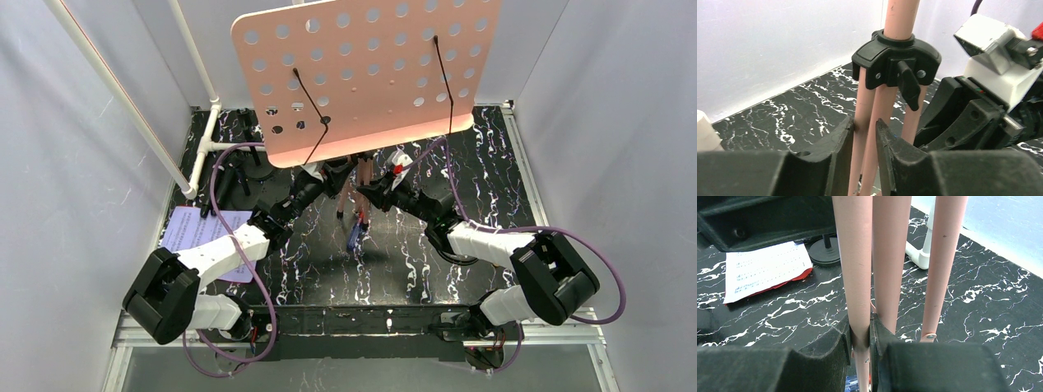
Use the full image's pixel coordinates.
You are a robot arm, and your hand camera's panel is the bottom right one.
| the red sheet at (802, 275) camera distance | 425 mm. |
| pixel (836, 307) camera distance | 377 mm. |
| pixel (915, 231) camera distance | 546 mm. |
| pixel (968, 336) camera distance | 326 mm. |
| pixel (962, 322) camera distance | 344 mm. |
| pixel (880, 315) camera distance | 138 mm. |
